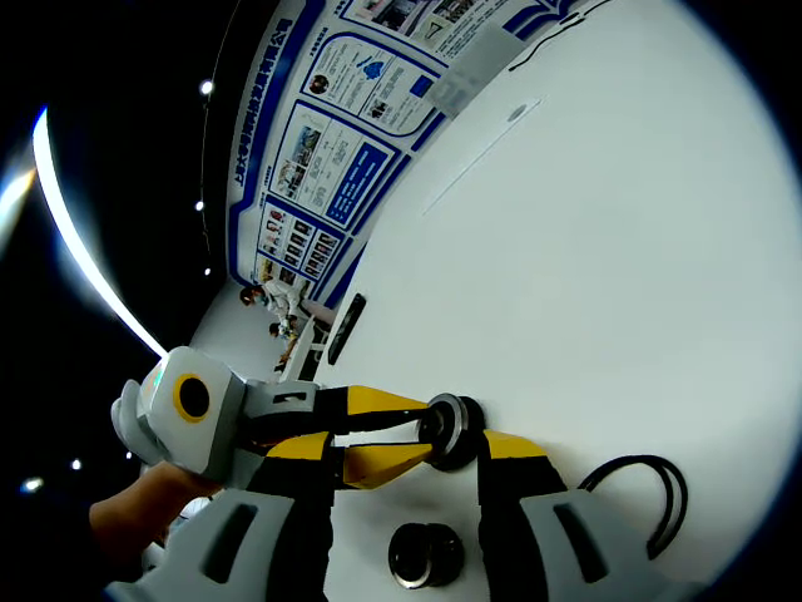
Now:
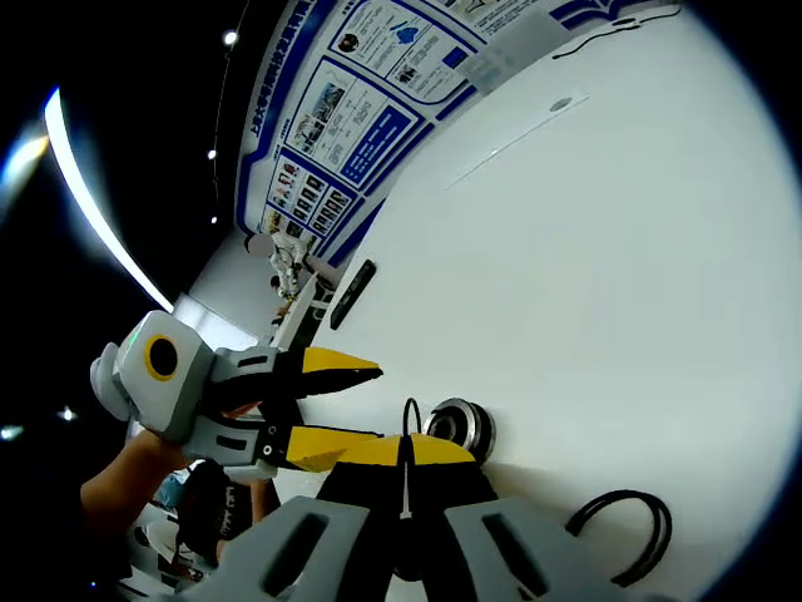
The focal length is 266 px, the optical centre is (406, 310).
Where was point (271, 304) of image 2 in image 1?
[271, 352]
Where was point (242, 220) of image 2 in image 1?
[235, 270]
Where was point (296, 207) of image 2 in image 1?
[286, 253]
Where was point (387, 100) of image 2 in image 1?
[363, 138]
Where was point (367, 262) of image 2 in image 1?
[357, 296]
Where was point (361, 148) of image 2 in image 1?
[343, 188]
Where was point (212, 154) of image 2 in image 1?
[200, 206]
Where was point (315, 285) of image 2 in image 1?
[313, 328]
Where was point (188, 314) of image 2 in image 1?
hidden
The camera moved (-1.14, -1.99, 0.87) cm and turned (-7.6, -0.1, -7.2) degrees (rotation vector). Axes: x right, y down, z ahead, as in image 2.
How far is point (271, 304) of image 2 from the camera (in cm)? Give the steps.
Same point in image 1: (271, 352)
Lens distortion: too large to triangulate
Depth ≈ 387.0 cm
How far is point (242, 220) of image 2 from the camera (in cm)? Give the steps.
Same point in image 1: (235, 270)
Lens distortion: too large to triangulate
Depth ≈ 357.1 cm
